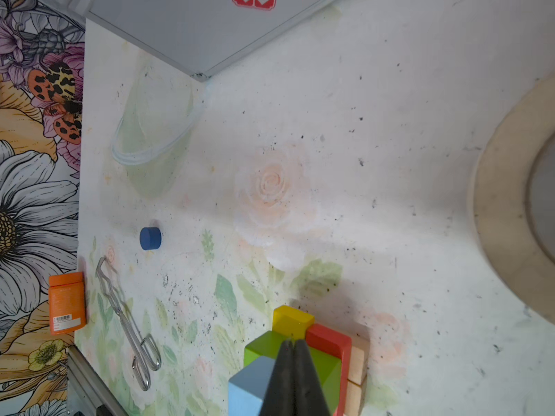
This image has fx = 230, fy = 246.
Does the gap between the lens and the dark blue short cylinder @ (150, 238) exceed 210 mm? Write 1 for yes and 0 for no.
1
Between the surface at (141, 248) and the orange barcoded container @ (66, 302), which is further from where the shot was taken?
orange barcoded container @ (66, 302)
Need to know if the surface at (187, 251) is further from the camera than the surface at (404, 227). Write 1 for yes and 0 for no.
1
Find the real distance, not the image one, between the dark blue short cylinder @ (150, 238) and the orange barcoded container @ (66, 302). [mm] Digits only.
316
Work out whether the surface at (267, 299) or the surface at (426, 74) is the more distant one.
surface at (267, 299)
How distant is the surface at (187, 251) from the surface at (290, 103) (mm)? Digits only.
208
Which is nearer to us in this shot, the surface at (505, 277) or the surface at (290, 103)?
surface at (505, 277)
